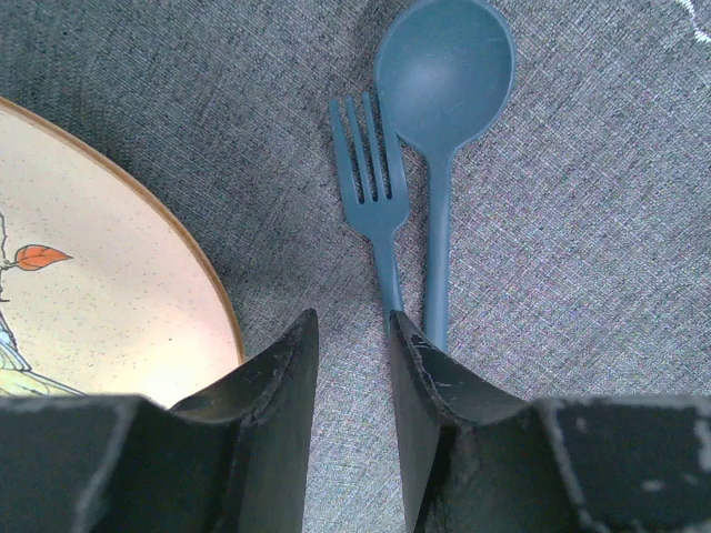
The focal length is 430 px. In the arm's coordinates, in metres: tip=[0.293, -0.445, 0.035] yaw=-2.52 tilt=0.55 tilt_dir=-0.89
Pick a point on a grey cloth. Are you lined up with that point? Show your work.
Grey cloth: pixel (581, 215)
Where the gripper would land: (354, 303)
Gap right in the picture ≈ 0.078 m
Gap up in the picture ≈ 0.034 m
Picture right, in the arm's axes = (cos(yaw), sin(yaw)) = (cos(-2.52), sin(-2.52)) = (-0.813, -0.582)
Picture up, in the arm's axes = (-sin(yaw), cos(yaw)) = (0.582, -0.813)
Move = gap right × picture right + gap up × picture up = 0.078 × (-0.813, -0.582) + 0.034 × (0.582, -0.813) = (-0.044, -0.073) m
Target = tip + move = (0.293, -0.445) + (-0.044, -0.073) = (0.249, -0.518) m
Distance to move = √((-0.044)² + (-0.073)²) = 0.085 m
Lined up (within 0.02 m)? 0.085 ≥ 0.02, so no
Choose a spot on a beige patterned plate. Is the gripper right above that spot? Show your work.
Beige patterned plate: pixel (114, 304)
Where the gripper would land: (354, 303)
Gap right in the picture ≈ -0.088 m
Gap up in the picture ≈ 0.003 m
Picture right, in the arm's axes = (cos(yaw), sin(yaw)) = (cos(-2.52), sin(-2.52)) = (-0.813, -0.582)
Picture up, in the arm's axes = (-sin(yaw), cos(yaw)) = (0.582, -0.813)
Move = gap right × picture right + gap up × picture up = -0.088 × (-0.813, -0.582) + 0.003 × (0.582, -0.813) = (0.073, 0.049) m
Target = tip + move = (0.293, -0.445) + (0.073, 0.049) = (0.366, -0.396) m
Distance to move = √(0.073² + 0.049²) = 0.088 m
Lined up (within 0.02 m)? 0.088 ≥ 0.02, so no
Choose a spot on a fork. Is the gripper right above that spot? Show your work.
Fork: pixel (376, 215)
Where the gripper would land: (354, 303)
Gap right in the picture ≈ 0.007 m
Gap up in the picture ≈ 0.034 m
Picture right, in the arm's axes = (cos(yaw), sin(yaw)) = (cos(-2.52), sin(-2.52)) = (-0.813, -0.582)
Picture up, in the arm's axes = (-sin(yaw), cos(yaw)) = (0.582, -0.813)
Move = gap right × picture right + gap up × picture up = 0.007 × (-0.813, -0.582) + 0.034 × (0.582, -0.813) = (0.014, -0.032) m
Target = tip + move = (0.293, -0.445) + (0.014, -0.032) = (0.307, -0.477) m
Distance to move = √(0.014² + (-0.032)²) = 0.035 m
Lined up (within 0.02 m)? 0.035 ≥ 0.02, so no
